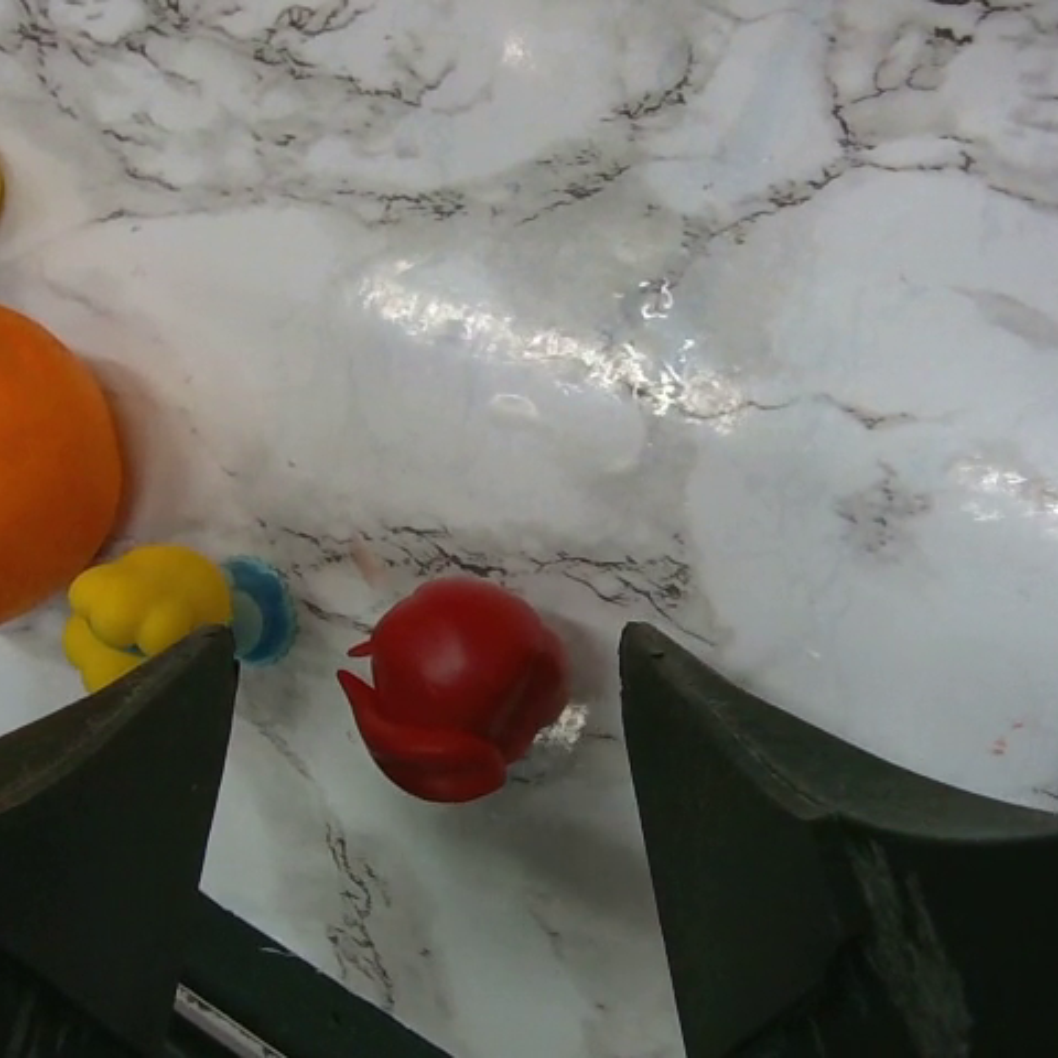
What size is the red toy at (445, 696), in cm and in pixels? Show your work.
Physical size ≈ 3.7 cm
Endpoints: (379, 768), (530, 607)
Size in pixels = √((530 - 379)² + (768 - 607)²) = 221 px
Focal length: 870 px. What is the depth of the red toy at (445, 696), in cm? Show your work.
Depth = focal length × physical size / size in pixels = 870 × 3.7 / 221 = 14.6 cm
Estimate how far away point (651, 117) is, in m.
0.176
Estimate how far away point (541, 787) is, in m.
0.181
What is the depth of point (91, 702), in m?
0.109
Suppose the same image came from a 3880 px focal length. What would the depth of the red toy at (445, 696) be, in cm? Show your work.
Depth = focal length × physical size / size in pixels = 3880 × 3.7 / 221 = 65.0 cm
